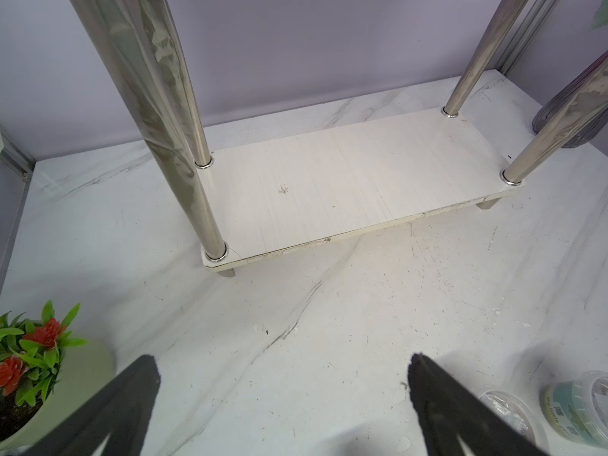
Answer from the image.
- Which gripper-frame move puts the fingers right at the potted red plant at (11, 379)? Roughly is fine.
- left 23 cm, then down 12 cm, then forward 8 cm
